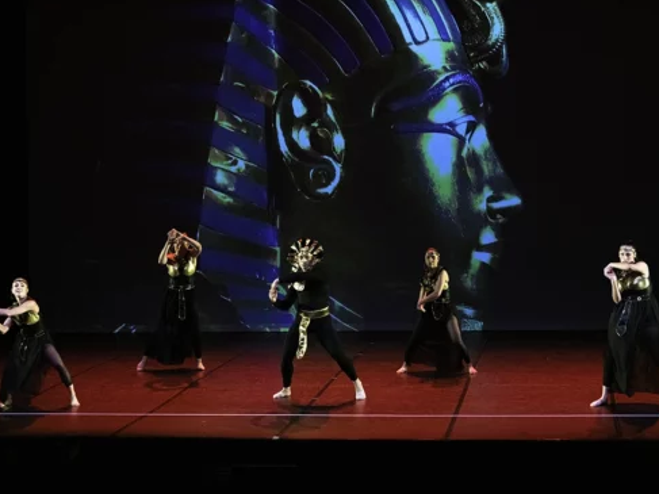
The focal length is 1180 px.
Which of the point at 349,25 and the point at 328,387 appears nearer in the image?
the point at 328,387

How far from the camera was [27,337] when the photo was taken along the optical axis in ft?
29.1

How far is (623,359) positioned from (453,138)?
5.17 metres

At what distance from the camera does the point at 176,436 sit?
25.3 feet

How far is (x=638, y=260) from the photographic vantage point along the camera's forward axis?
350 inches

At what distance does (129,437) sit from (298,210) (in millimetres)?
6266

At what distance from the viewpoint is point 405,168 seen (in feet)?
44.1

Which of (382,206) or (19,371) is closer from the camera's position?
(19,371)

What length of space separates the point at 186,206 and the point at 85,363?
9.00ft

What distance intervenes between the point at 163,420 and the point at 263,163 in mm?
5700

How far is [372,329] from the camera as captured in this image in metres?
13.8

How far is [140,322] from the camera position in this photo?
14.0m

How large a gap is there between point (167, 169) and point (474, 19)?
3.92 meters

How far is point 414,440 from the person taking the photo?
747 centimetres

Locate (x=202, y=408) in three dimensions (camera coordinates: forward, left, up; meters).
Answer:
(8.91, 0.97, -1.22)

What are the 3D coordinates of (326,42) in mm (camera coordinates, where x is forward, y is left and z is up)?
(13394, 31, 2323)

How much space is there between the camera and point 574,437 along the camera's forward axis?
24.6ft

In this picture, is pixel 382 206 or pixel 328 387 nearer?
pixel 328 387

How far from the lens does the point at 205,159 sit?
13.6 metres

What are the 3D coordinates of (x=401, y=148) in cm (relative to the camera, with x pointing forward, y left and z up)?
(1342, -82, 112)

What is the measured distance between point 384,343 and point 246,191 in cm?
241
